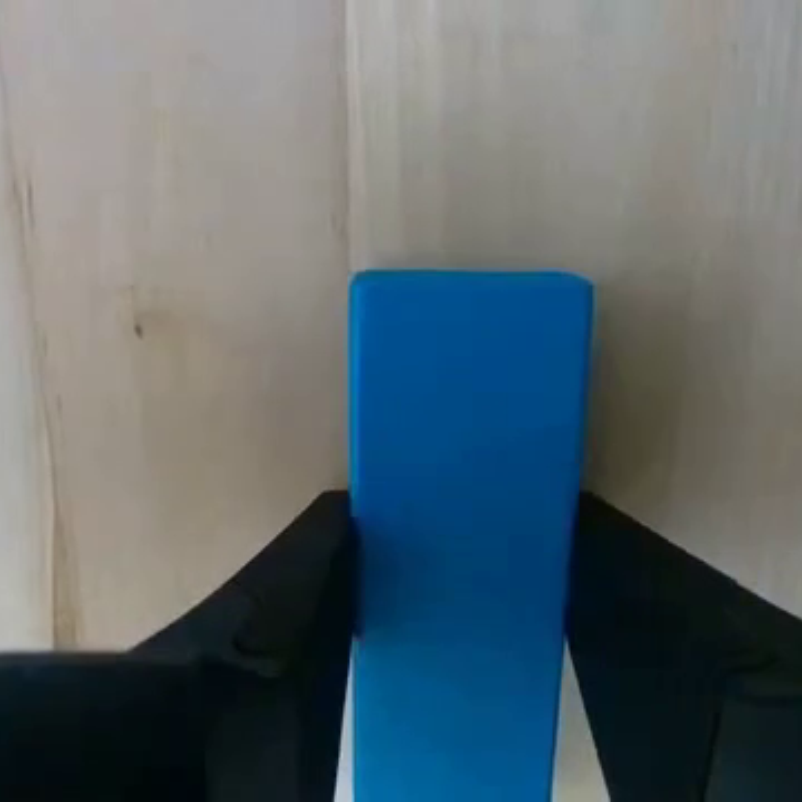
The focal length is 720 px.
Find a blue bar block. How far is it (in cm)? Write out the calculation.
Position in the image: (466, 337)
Opposite edges: (359, 536), (571, 536)
Apparent size = 571 - 359 = 212 px
Actual size ≈ 2.5 cm
Distance from the camera = focal length * actual size / apparent size = 720 * 2.5 / 212 = 8.5 cm
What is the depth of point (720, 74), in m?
0.08
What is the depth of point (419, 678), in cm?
9.0
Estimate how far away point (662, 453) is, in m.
0.10
